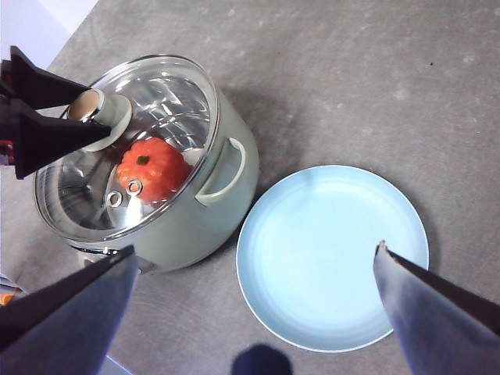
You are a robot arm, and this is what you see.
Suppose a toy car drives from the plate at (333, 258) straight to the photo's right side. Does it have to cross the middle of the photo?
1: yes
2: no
2: no
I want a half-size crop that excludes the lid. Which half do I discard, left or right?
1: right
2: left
2: left
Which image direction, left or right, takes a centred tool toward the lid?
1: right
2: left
2: left
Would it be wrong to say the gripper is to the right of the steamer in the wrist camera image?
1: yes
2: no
2: no
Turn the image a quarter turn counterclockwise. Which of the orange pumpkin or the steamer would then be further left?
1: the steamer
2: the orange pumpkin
2: the orange pumpkin
